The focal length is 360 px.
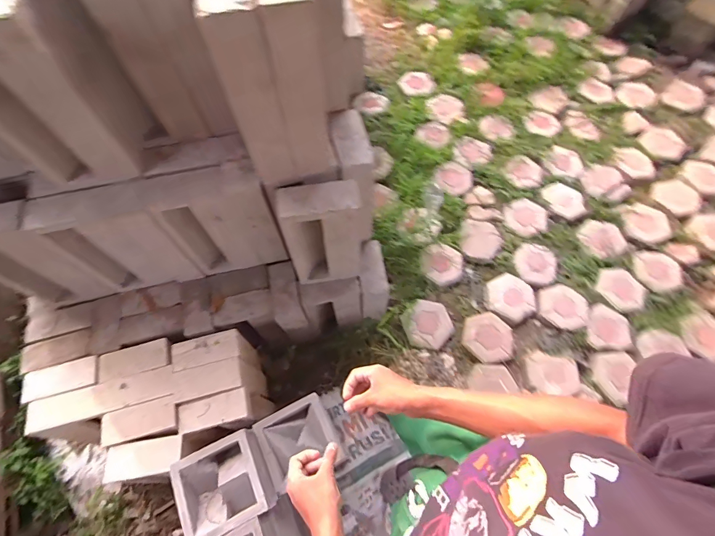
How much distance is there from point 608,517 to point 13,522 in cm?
156.8

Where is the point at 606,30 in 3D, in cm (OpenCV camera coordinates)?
(145.4, -138.9, 210.1)

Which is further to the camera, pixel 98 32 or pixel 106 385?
pixel 106 385

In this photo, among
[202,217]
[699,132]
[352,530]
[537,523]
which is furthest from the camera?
[699,132]

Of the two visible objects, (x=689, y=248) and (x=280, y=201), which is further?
(x=689, y=248)

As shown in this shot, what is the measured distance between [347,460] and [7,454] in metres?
1.140

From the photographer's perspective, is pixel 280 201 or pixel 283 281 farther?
pixel 283 281

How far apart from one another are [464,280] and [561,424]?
1.230 meters

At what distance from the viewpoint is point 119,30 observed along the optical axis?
70.4 centimetres

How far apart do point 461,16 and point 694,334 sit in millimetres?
1947

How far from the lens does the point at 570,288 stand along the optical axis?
1.583 m

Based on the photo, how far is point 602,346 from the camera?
57.03 inches

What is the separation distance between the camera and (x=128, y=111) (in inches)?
33.29

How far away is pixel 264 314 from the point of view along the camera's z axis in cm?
118.9

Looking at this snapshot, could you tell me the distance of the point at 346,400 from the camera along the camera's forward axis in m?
0.582

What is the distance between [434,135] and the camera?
1954 millimetres

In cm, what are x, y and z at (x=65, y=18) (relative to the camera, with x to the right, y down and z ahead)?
(-52.8, -45.1, 65.0)

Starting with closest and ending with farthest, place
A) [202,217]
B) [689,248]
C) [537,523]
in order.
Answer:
[537,523] < [202,217] < [689,248]

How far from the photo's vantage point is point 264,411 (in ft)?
3.903

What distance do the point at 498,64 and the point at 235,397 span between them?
217.0 cm

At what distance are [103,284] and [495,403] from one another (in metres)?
1.228

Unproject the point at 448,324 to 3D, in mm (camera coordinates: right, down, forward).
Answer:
(382, 237, 1512)

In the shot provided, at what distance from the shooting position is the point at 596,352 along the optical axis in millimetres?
1448
